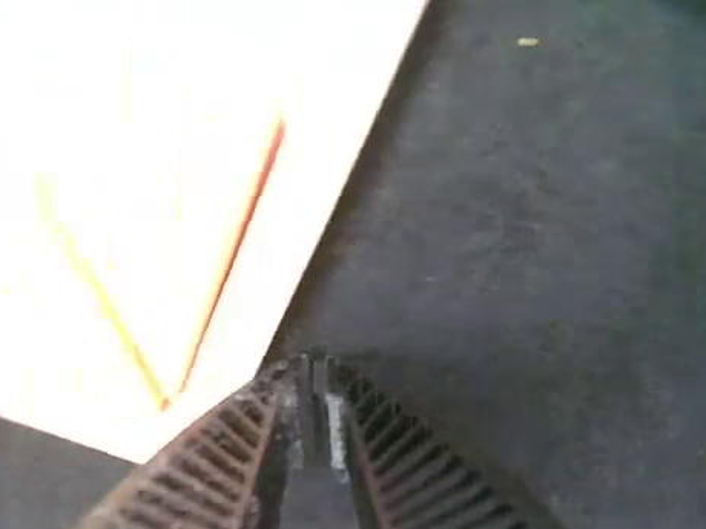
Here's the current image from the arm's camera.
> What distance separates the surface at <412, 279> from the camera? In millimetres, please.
116 millimetres.
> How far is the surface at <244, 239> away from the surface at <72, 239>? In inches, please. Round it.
1 inch.
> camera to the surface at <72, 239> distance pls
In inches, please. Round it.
4 inches.
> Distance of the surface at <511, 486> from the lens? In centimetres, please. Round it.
9 centimetres.
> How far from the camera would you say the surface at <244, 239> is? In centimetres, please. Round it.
11 centimetres.
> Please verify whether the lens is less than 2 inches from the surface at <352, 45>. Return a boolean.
False
